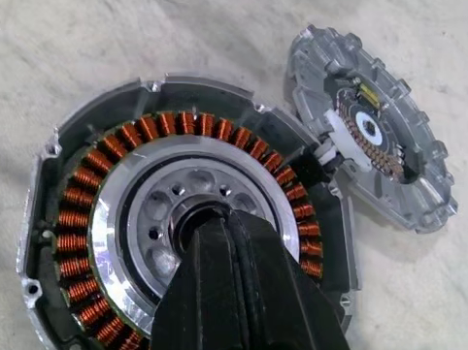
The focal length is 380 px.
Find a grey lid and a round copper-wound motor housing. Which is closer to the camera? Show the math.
Grey lid: pixel (375, 135), depth: about 17.5 cm
Round copper-wound motor housing: pixel (154, 151), depth: about 11.5 cm
Depths: 11.5 < 17.5
Answer: round copper-wound motor housing
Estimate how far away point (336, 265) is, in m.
0.13
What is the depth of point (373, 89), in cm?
18.7
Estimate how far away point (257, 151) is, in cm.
12.9
